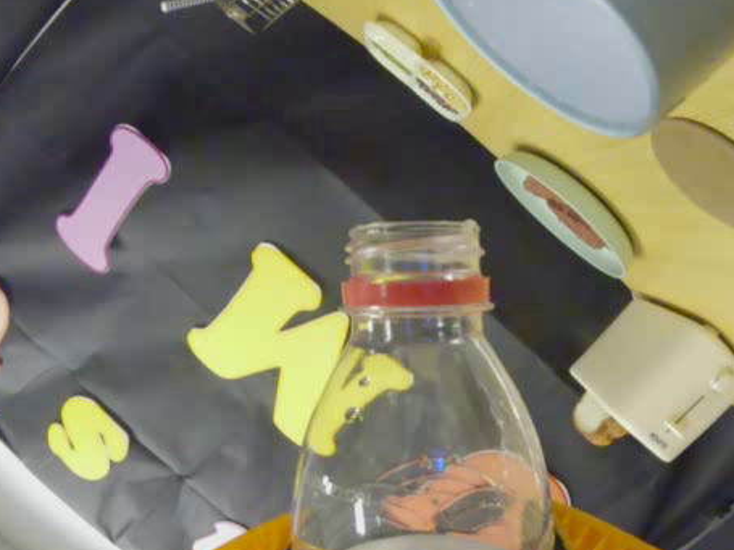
| the spot at pixel (65,399) depth value | 103.4 centimeters. |
| greater camera distance (the spot at pixel (220,460), the bottle at (421,504)) | The spot at pixel (220,460). |
| camera range to the spot at pixel (166,465) | 101.4 centimeters. |
